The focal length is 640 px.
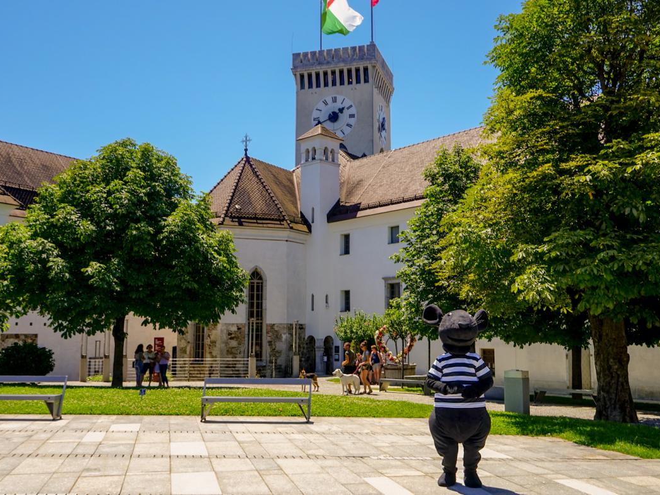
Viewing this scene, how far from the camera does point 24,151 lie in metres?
41.2

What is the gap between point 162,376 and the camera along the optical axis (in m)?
26.9

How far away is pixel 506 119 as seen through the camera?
16341 mm

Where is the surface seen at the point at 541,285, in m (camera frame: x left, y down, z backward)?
(-4.42, 0.79, -13.17)

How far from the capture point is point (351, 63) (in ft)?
242

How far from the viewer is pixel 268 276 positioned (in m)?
40.0

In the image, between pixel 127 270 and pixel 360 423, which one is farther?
pixel 127 270

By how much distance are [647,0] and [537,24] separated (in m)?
2.50

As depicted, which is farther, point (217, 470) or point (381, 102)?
point (381, 102)

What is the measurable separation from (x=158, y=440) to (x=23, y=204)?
104ft

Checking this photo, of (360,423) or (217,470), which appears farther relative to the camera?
(360,423)

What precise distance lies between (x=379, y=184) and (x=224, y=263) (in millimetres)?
17782

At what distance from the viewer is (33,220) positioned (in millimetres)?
25400

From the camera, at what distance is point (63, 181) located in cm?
2595

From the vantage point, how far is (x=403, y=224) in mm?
37813

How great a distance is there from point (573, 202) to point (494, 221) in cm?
205

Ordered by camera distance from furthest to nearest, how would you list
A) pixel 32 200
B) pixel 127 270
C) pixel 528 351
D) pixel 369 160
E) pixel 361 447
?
pixel 369 160 → pixel 32 200 → pixel 528 351 → pixel 127 270 → pixel 361 447

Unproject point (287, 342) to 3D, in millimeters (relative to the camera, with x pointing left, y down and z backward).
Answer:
(2620, 5919, -39734)

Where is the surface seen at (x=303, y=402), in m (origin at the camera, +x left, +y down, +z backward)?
(0.59, 3.44, -14.11)

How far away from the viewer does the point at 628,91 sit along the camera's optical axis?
14.6 metres

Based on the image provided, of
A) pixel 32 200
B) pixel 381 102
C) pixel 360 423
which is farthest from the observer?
pixel 381 102

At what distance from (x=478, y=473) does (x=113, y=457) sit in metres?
5.16

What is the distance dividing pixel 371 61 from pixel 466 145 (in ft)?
126
